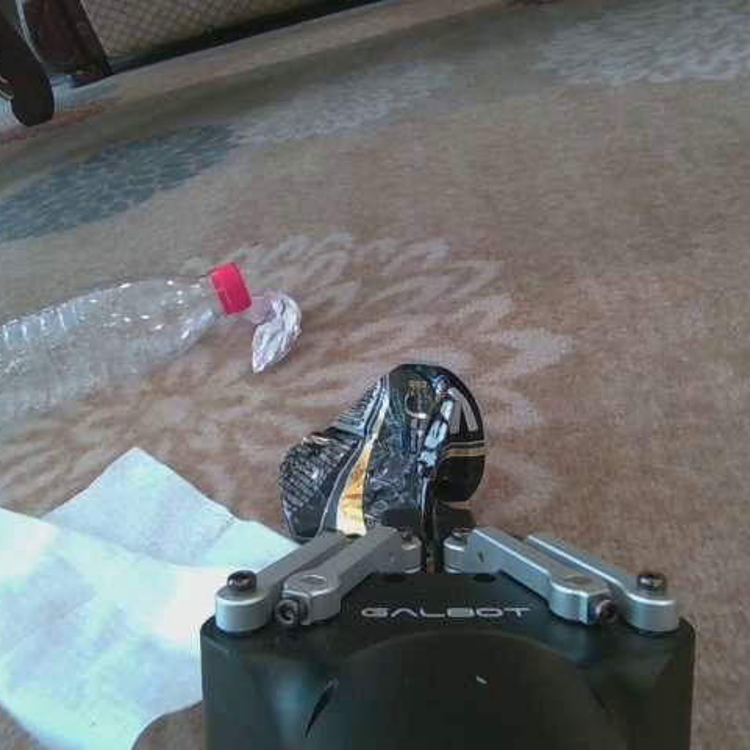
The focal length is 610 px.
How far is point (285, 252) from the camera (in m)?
0.500
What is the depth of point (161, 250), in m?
0.572
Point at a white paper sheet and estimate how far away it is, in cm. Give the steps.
Position in the image: (75, 585)
Endpoints: (9, 712), (162, 465)
Size in the image = √((162 − 9)² + (712 − 465)²) = 291 px
True size ≈ 12.1 cm
Depth = focal length × true size ÷ size in the image = 610 × 12.1 ÷ 291 = 25.4 cm
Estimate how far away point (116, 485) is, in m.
0.308
